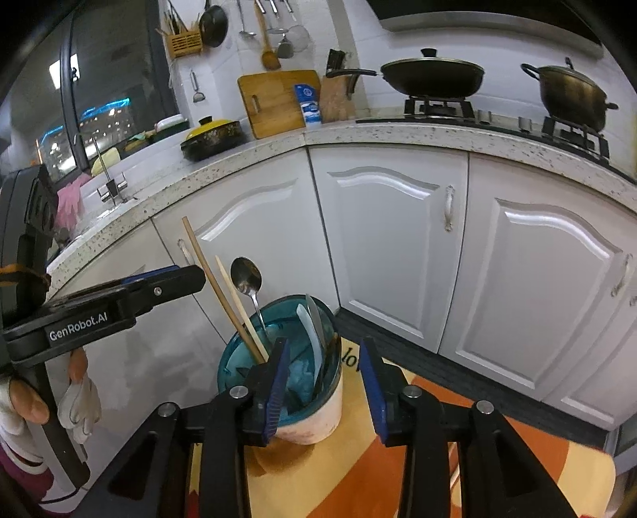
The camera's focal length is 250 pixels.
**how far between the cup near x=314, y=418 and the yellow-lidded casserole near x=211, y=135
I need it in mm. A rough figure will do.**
around 887 mm

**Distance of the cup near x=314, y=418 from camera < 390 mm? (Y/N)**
Y

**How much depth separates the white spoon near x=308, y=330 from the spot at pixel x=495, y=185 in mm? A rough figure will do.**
around 134 mm

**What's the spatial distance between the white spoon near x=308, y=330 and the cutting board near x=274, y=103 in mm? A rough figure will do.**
around 925 mm

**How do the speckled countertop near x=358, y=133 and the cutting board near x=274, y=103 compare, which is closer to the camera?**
the speckled countertop

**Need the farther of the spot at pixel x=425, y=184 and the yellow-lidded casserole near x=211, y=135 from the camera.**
the yellow-lidded casserole near x=211, y=135

